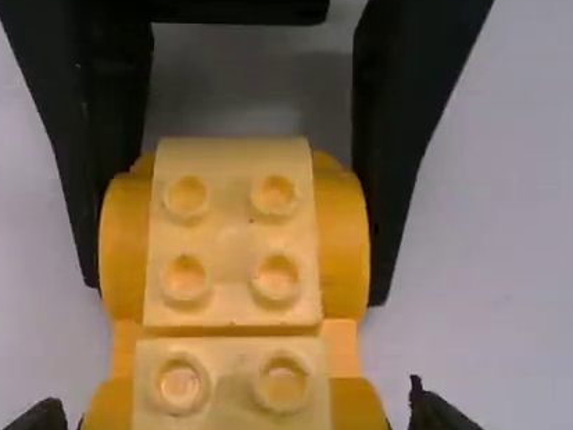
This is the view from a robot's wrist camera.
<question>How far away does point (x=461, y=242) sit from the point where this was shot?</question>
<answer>about 14.8 centimetres</answer>
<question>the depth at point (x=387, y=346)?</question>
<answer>about 13.5 centimetres</answer>
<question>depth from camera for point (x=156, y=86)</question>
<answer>about 16.4 centimetres</answer>
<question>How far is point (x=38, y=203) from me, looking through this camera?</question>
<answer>about 14.5 centimetres</answer>
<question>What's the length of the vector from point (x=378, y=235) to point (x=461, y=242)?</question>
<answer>about 4.0 centimetres</answer>
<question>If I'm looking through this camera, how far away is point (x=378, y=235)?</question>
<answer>about 11.9 centimetres</answer>
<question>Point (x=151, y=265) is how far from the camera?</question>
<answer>about 9.9 centimetres</answer>
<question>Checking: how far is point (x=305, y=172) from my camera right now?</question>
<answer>about 11.0 centimetres</answer>
